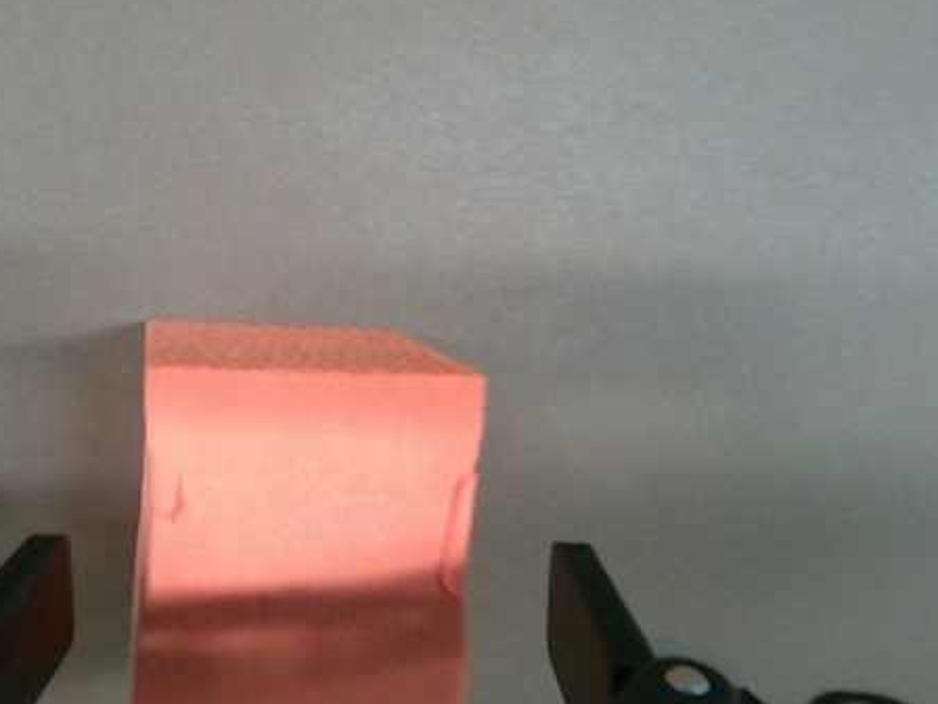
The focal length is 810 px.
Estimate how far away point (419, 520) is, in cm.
13.7
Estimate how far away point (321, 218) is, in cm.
18.9
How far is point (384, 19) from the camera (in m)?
0.19
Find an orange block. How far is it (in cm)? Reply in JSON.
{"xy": [310, 466], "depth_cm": 13.2}
